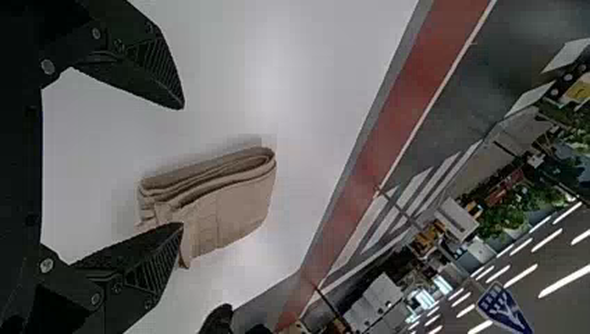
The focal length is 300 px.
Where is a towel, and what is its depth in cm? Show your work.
Location: (233, 209)
Opposite edges: (135, 228), (270, 194)
Apparent size = sqrt((270 - 135)^2 + (228 - 194)^2) = 139 px
Actual size: about 20.7 cm
Distance = focal length * actual size / apparent size = 300 * 20.7 / 139 = 44.7 cm
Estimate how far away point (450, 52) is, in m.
2.513
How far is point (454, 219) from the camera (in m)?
7.073
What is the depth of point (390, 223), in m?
5.481
